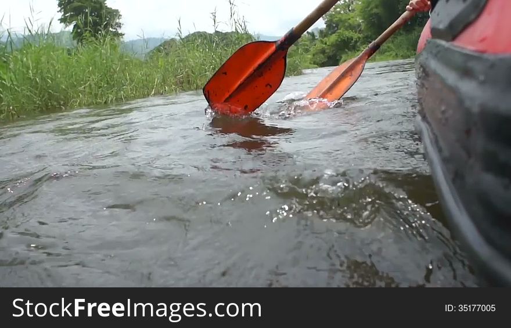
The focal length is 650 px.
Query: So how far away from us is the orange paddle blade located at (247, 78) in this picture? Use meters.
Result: 2.832m.
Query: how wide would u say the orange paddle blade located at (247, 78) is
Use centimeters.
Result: 24.2cm.
